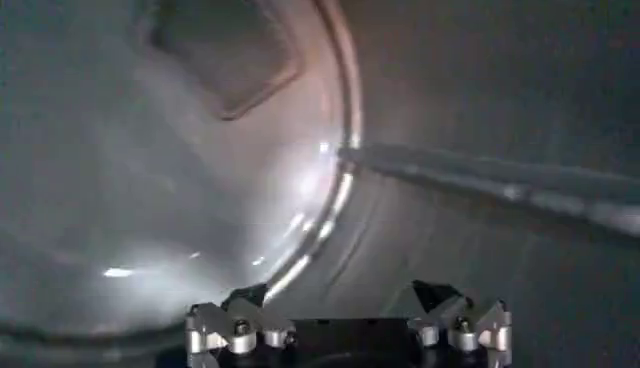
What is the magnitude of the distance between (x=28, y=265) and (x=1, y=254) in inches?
1.23

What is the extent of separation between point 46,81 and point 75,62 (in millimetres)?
41

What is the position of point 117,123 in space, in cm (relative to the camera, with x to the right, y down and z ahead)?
(-28.9, -9.2, 46.5)

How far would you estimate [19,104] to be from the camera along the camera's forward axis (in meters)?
0.398

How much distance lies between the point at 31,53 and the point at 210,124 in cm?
22.0

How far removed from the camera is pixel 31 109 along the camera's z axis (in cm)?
40.6

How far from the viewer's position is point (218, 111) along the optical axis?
514 mm

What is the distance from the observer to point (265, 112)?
1.749 feet

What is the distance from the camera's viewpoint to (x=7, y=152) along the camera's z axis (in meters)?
0.405

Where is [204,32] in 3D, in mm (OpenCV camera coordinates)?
(-165, -220, 464)

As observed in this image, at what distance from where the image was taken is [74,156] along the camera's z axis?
1.473 feet

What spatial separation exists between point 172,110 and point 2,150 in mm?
203

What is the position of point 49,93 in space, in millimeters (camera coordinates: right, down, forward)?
(-342, -119, 412)

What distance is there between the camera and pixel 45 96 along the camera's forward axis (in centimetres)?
41.0

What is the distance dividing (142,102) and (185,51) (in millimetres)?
96

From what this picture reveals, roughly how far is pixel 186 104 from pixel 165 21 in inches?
4.44

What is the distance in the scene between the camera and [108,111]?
454 millimetres

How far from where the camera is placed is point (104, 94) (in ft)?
1.461
